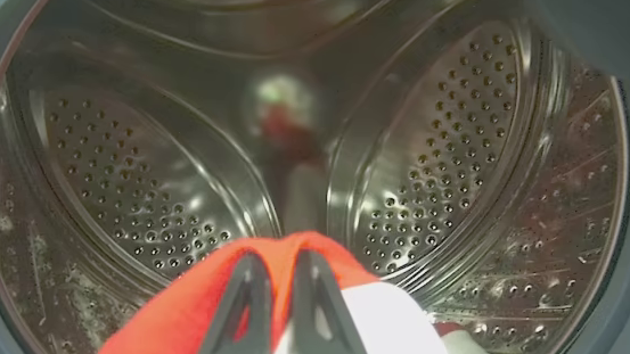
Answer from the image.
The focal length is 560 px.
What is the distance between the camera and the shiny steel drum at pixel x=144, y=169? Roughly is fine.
roughly 565 mm

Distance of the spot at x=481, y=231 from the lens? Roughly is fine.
roughly 570 mm

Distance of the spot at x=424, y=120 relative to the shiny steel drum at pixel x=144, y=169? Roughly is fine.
roughly 285 mm

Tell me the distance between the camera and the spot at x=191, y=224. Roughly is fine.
roughly 582 mm

